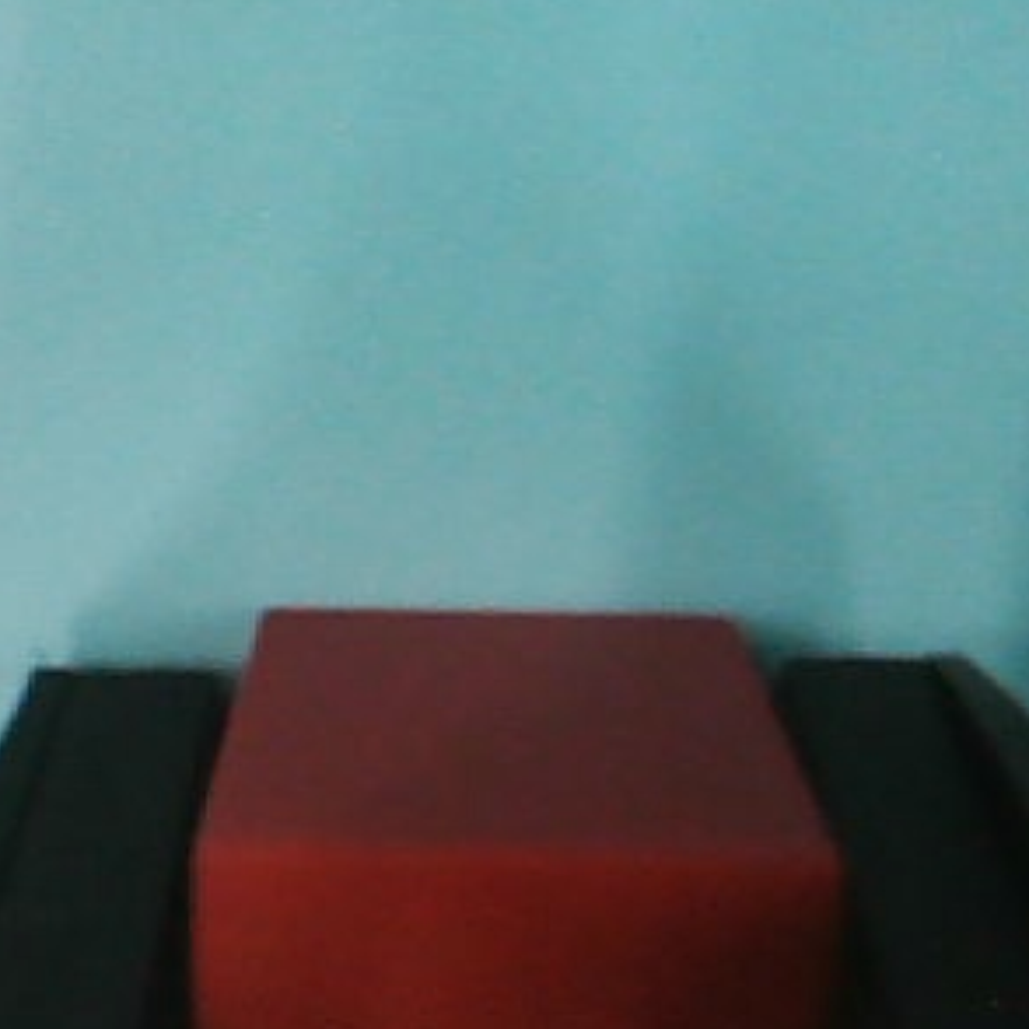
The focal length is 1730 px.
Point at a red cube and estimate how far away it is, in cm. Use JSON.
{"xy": [512, 932], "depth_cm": 9.0}
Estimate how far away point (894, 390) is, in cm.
13.6
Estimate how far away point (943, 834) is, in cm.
9.8
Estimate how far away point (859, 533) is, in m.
0.137
